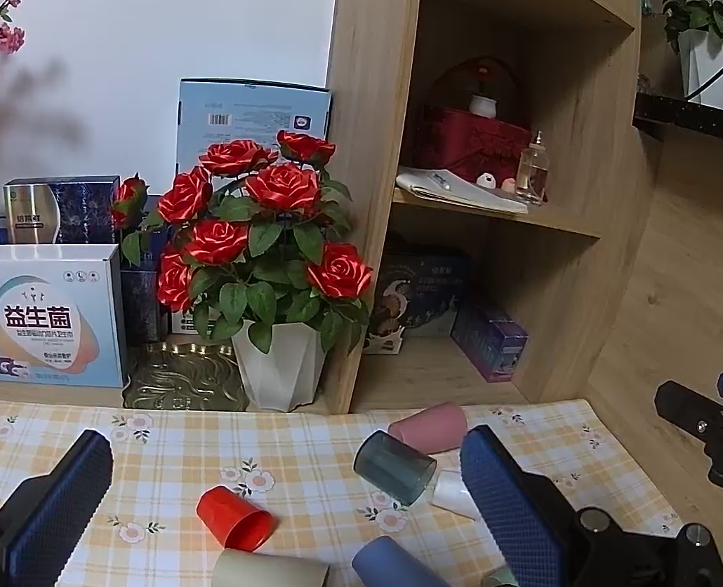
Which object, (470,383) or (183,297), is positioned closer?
(183,297)

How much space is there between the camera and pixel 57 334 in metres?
0.557

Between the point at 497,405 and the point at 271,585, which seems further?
the point at 497,405

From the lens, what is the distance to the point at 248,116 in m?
0.703

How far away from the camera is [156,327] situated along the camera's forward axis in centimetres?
75.9

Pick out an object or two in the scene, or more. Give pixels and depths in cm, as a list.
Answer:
- beige cup [271,585]: 32.0 cm
- red cup [234,516]: 38.5 cm
- blue cup [403,586]: 34.5 cm
- smoky teal cup [394,467]: 51.1 cm
- pink cup [429,426]: 59.1 cm

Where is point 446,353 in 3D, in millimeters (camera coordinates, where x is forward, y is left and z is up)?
(953, -193, -133)

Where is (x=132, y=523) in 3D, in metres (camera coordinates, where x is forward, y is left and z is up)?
(0.390, 0.250, -0.265)

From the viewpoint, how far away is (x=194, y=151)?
0.702 m

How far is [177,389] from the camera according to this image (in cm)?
67.0

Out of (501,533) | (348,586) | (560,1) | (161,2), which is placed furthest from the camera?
(161,2)

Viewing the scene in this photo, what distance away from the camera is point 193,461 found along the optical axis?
1.661 feet

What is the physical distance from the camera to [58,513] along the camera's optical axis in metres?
0.064

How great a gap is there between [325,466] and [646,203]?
2.360 feet

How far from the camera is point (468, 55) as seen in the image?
2.652 feet

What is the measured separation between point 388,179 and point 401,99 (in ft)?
0.335

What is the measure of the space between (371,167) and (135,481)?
505 mm

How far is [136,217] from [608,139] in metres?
0.774
